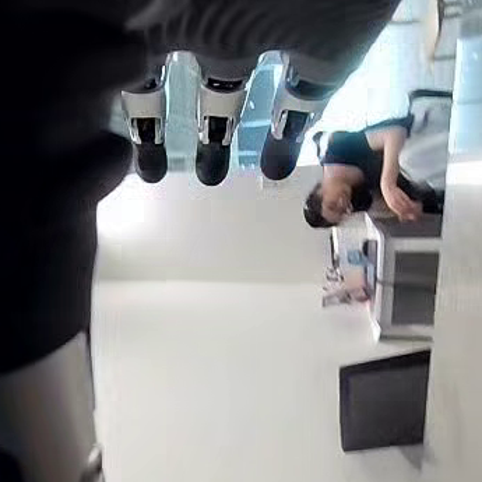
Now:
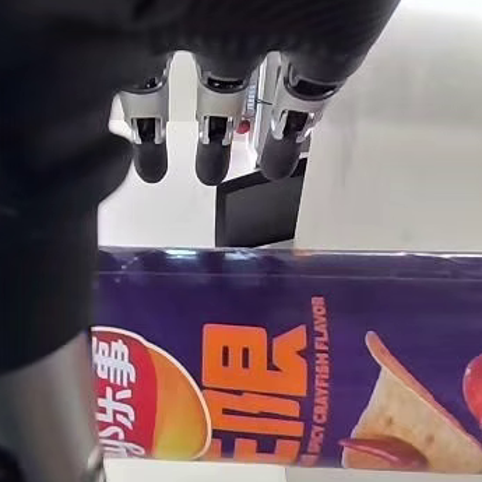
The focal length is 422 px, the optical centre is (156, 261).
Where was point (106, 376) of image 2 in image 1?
out of view
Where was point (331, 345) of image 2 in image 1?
out of view
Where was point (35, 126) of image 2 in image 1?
on the gripper
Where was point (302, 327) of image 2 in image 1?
out of view
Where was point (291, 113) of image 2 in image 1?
on the gripper
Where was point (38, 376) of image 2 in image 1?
on the gripper
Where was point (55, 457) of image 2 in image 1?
on the gripper
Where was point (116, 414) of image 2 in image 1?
out of view
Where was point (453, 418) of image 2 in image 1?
out of view
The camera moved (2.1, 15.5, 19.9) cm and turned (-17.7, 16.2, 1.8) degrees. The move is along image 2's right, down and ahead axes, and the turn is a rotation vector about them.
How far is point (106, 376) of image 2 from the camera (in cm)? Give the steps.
Match in image 1: out of view, so can't triangulate
Estimated depth ≈ 10.1 cm
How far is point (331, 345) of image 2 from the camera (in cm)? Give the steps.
Match in image 1: out of view, so can't triangulate
Estimated depth ≈ 9.5 cm
